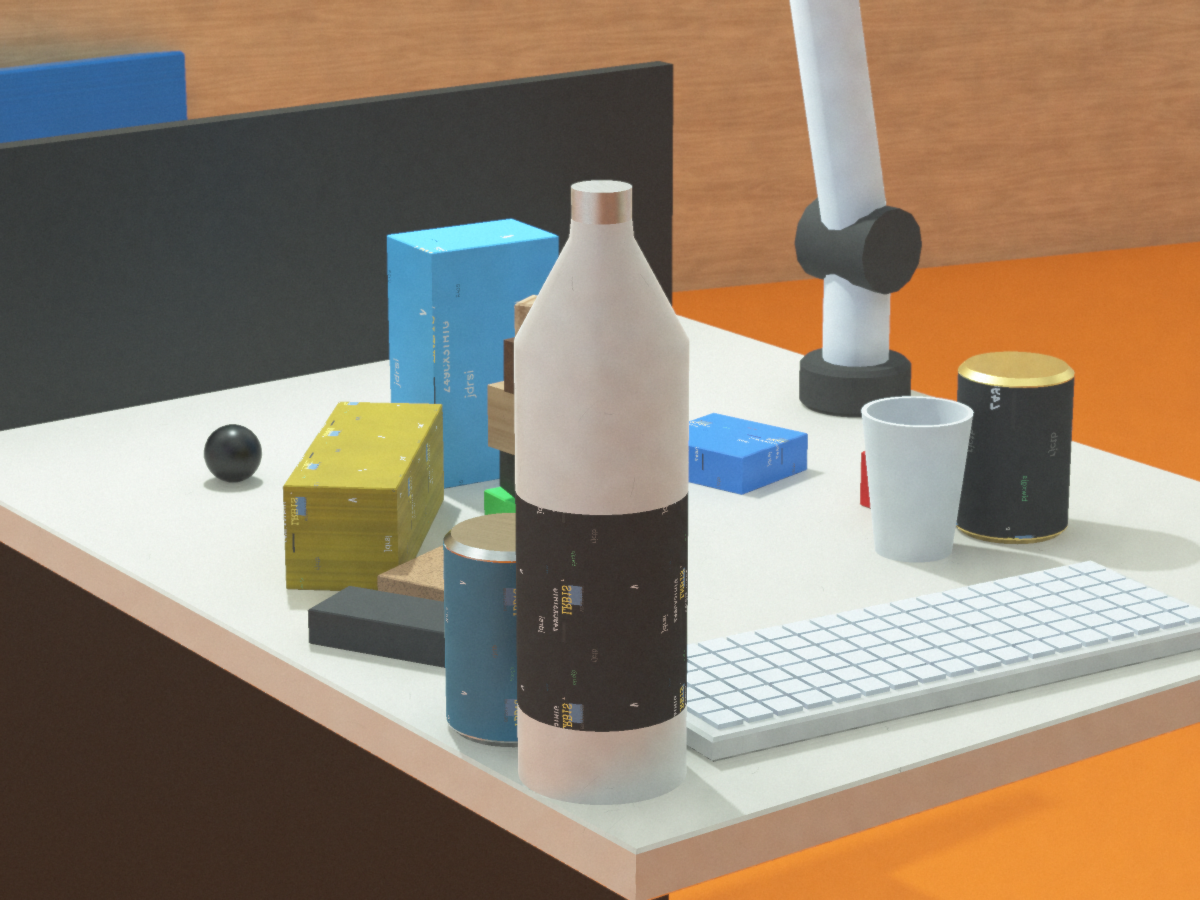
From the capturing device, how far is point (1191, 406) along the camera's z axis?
14.645 feet

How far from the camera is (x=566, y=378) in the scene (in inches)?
58.62

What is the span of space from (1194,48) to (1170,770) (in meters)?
2.52

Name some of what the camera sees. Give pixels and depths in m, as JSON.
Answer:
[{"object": "keyboard", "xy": [925, 655], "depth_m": 1.708}]

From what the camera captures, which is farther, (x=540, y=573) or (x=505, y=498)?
(x=505, y=498)

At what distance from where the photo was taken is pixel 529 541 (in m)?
1.53

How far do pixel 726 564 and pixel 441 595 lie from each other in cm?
20.2

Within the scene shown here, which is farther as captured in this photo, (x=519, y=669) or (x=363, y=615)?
(x=363, y=615)

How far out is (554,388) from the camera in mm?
1494

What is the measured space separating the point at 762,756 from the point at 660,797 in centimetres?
7.7

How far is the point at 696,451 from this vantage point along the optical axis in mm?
2067

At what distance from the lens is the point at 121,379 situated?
2.25m

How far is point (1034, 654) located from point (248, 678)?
45.9 centimetres

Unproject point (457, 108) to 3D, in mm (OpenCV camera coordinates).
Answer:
(-111, -266, 2373)

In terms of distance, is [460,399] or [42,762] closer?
[460,399]

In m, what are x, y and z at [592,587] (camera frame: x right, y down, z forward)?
(-0.004, 0.068, 1.516)

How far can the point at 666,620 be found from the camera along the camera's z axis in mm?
1536

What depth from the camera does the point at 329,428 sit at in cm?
196.6
